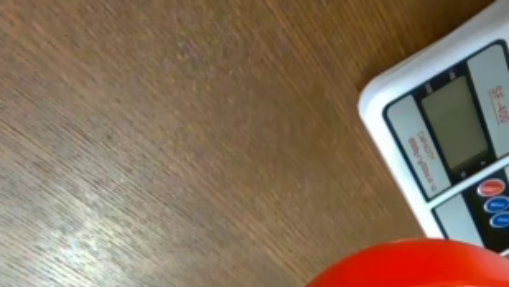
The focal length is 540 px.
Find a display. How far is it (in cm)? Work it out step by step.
Pixel: (448, 104)
Opposite edges: (433, 133), (477, 114)
Apparent size = sqrt((477 - 433)^2 + (133 - 114)^2) = 48 px
Physical size ≈ 2.1 cm
Depth = focal length * physical size / apparent size = 540 * 2.1 / 48 = 23.6 cm
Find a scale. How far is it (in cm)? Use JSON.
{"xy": [499, 124], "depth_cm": 23.9}
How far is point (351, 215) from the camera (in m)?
0.267
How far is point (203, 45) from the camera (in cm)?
18.9
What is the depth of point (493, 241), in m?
0.296
